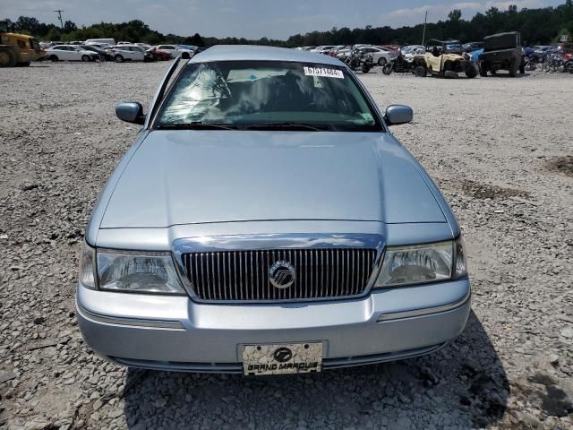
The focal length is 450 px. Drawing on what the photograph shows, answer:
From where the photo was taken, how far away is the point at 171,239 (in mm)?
1835

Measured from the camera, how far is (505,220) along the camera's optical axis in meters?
4.29

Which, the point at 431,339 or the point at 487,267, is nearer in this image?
the point at 431,339

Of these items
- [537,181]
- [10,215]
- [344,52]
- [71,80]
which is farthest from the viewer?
[344,52]

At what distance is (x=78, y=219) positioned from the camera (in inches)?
165

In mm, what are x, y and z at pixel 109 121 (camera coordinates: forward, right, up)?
(8930, -3513, 1859)

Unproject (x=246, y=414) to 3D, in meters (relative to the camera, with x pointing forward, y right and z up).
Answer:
(2.08, -0.18, -0.92)

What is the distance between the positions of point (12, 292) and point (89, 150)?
4.06m

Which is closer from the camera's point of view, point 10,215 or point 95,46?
point 10,215

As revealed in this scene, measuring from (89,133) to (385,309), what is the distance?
7358 millimetres

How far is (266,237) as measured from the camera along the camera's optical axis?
70.6 inches

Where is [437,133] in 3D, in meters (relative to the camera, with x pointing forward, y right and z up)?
(8.34, 2.80, 1.52)

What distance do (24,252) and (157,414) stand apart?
219 centimetres

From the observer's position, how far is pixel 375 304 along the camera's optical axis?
1.84 metres

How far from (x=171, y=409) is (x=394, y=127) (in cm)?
744

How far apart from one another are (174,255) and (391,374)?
1311mm

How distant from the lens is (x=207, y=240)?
179 centimetres

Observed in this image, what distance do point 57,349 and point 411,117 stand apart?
2.89m

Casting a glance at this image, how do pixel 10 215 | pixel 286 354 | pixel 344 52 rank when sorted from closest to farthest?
pixel 286 354 < pixel 10 215 < pixel 344 52

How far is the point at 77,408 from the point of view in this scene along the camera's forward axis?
209 centimetres

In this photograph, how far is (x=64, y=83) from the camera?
55.2ft

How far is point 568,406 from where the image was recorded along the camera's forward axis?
2.12 m

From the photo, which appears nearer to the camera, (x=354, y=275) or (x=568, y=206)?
(x=354, y=275)
